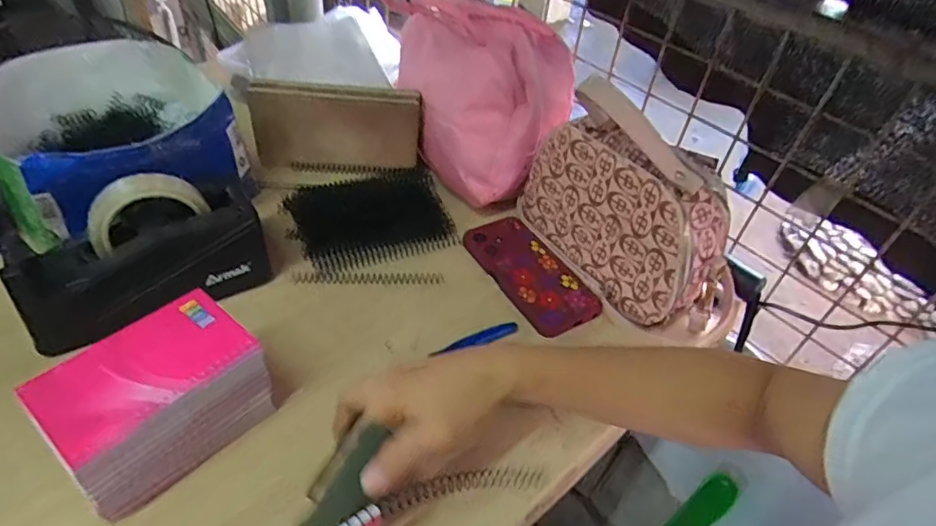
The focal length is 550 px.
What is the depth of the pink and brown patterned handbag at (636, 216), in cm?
54.5
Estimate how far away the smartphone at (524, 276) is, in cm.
59.1
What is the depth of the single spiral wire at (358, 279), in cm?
56.2
